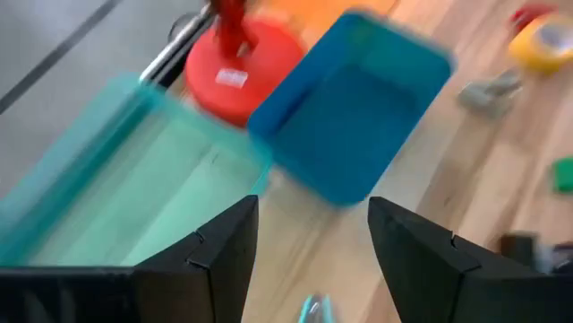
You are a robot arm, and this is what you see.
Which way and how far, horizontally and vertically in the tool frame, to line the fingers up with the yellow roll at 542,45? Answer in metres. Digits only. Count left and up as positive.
(-0.280, 0.071)
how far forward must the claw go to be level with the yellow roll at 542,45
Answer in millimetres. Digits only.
261
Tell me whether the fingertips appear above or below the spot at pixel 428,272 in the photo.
above
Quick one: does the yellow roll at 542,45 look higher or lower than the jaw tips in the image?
higher
